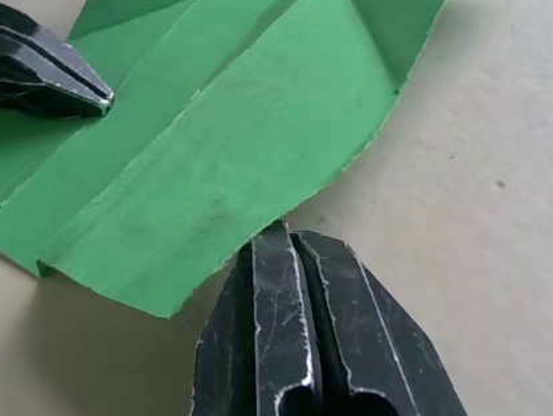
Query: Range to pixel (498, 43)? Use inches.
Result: Around 5.4 inches.
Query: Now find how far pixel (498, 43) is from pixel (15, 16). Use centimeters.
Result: Straight line: 14.6 centimeters.
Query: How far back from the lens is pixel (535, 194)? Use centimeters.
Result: 11.1 centimeters, roughly.
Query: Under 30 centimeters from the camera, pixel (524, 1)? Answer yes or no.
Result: yes
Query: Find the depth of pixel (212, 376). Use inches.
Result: Roughly 2.5 inches.
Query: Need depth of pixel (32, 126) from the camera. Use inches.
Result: 6.6 inches or so.
